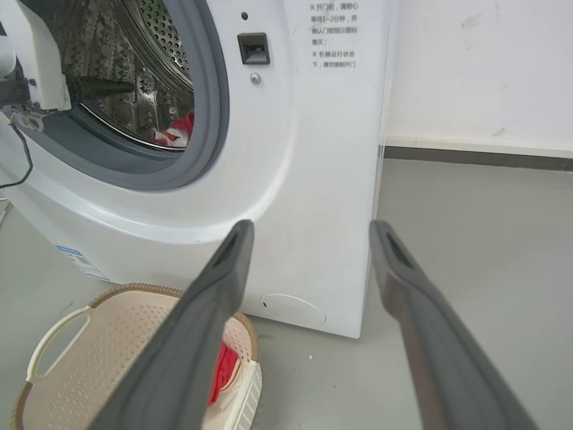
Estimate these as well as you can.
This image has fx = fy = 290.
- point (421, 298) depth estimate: 76 mm
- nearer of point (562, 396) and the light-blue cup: no light-blue cup in this image
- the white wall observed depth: 629 mm
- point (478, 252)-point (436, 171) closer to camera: point (478, 252)
